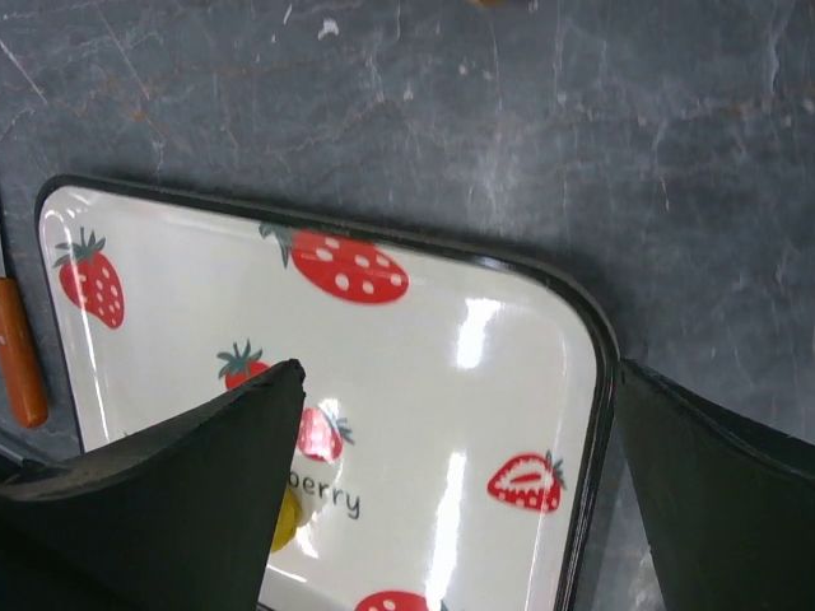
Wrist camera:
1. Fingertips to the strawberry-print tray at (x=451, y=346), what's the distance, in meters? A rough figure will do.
0.10 meters
